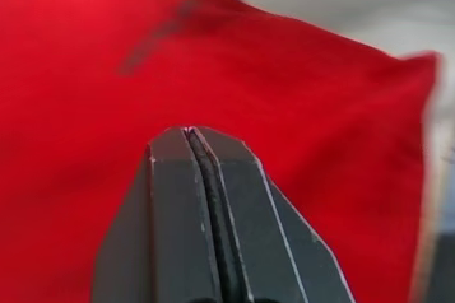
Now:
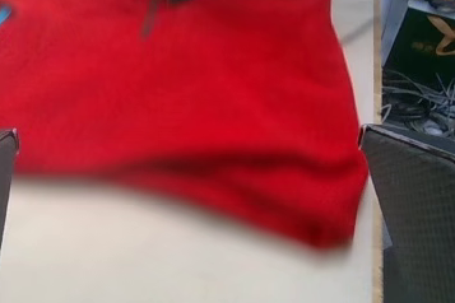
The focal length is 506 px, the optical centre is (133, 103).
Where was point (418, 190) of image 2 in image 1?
on the gripper
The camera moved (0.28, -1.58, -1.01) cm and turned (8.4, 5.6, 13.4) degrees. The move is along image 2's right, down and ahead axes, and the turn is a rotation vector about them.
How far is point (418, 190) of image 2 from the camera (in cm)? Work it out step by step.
Match in image 1: it moves with the camera, so can't triangulate
Estimated depth: about 8.1 cm
